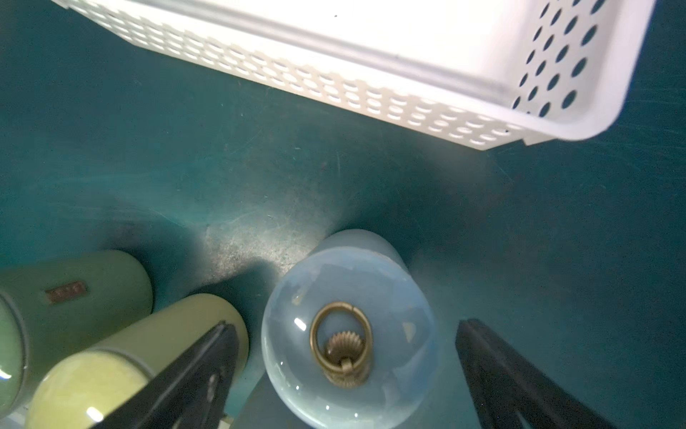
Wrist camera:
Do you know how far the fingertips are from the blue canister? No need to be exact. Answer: 2 cm.
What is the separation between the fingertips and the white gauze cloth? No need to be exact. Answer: Not visible.
